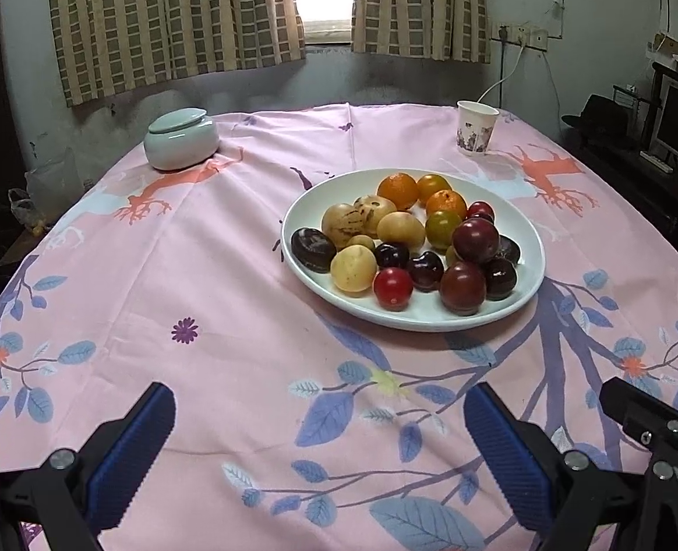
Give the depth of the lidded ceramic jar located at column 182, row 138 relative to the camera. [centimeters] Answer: Depth: 52.4 cm.
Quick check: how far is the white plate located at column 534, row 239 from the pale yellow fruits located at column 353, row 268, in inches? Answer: Roughly 7.5 in in a straight line.
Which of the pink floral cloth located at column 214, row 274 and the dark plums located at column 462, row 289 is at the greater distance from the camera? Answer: The pink floral cloth is the more distant one.
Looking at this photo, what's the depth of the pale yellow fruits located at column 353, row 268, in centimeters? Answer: Its depth is about 28.6 cm.
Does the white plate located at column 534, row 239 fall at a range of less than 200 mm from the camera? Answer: no
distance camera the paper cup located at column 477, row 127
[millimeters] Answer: The depth is 517 mm.
